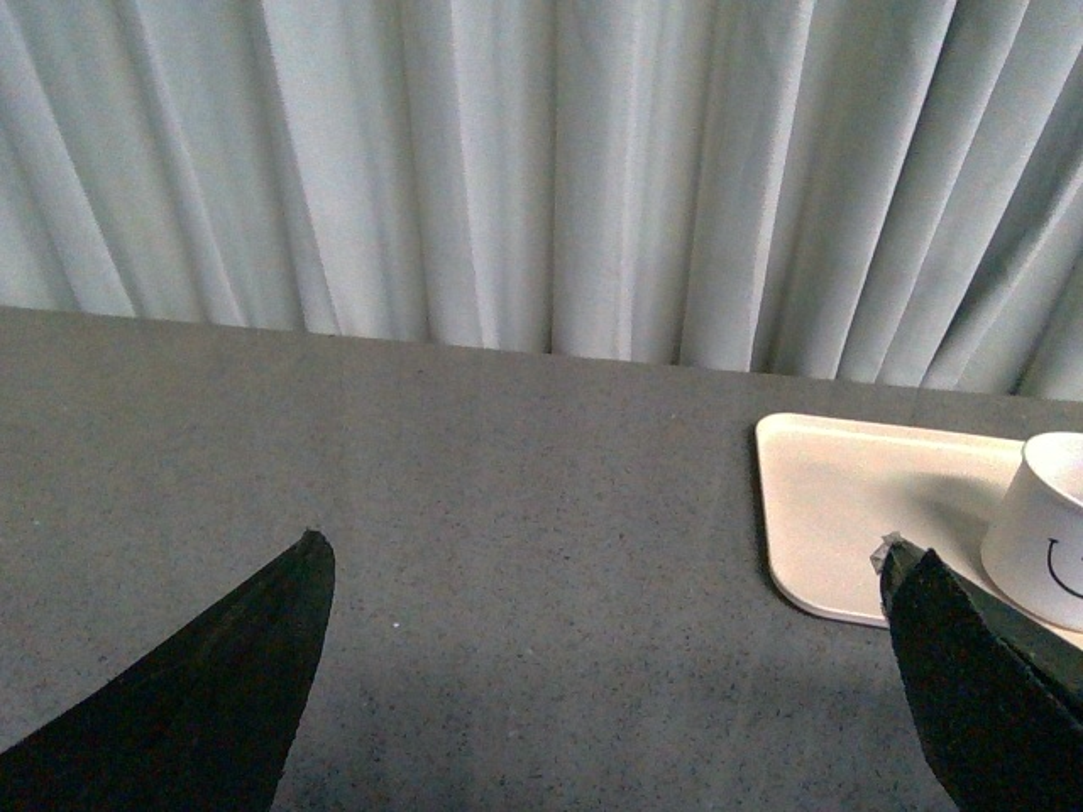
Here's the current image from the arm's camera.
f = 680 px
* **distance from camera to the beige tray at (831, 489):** 51.3 cm
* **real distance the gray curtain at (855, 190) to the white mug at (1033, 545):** 32.1 cm
